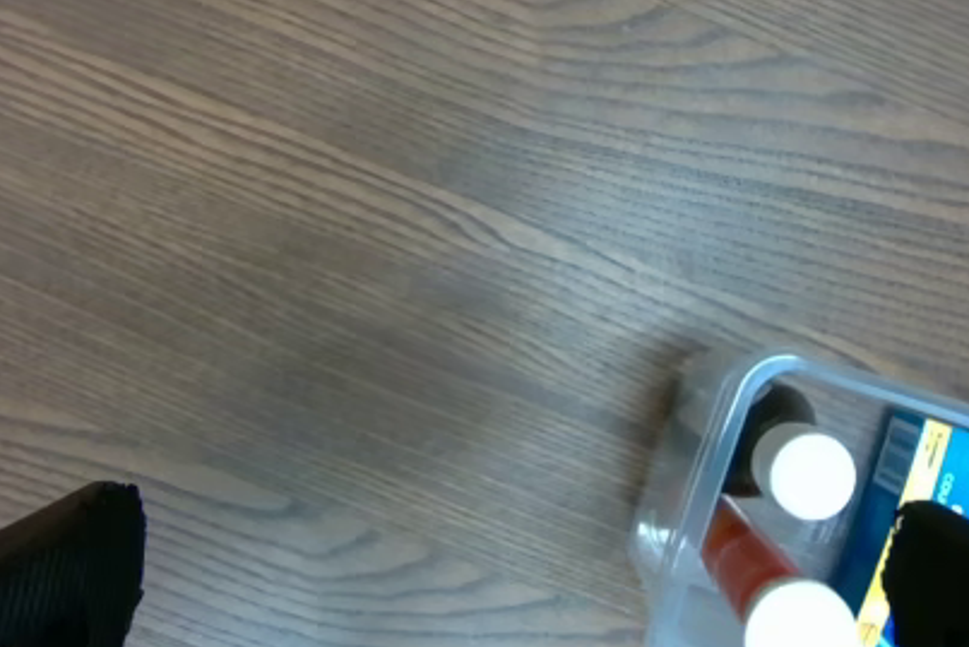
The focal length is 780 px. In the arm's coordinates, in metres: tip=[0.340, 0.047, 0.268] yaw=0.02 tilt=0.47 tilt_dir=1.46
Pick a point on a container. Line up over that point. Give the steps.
Container: pixel (693, 624)
Going straight down, the gripper lands at: (470, 331)
Offset right in the image ≈ 0.109 m
Offset up in the image ≈ -0.140 m
Image right, in the arm's axes = (cos(yaw), sin(yaw)) = (cos(0.02), sin(0.02)) = (1.000, 0.020)
Image up, in the arm's axes = (-sin(yaw), cos(yaw)) = (-0.020, 1.000)
Move = offset right × image right + offset up × image up = 0.109 × (1.000, 0.020) + (-0.140) × (-0.020, 1.000) = (0.112, -0.138) m
New position = tip + move = (0.340, 0.047) + (0.112, -0.138) = (0.452, -0.091) m
Length of the move = √(0.112² + (-0.138)²) = 0.178 m
Lined up already (within 0.02 m)? 0.178 ≥ 0.02, so no
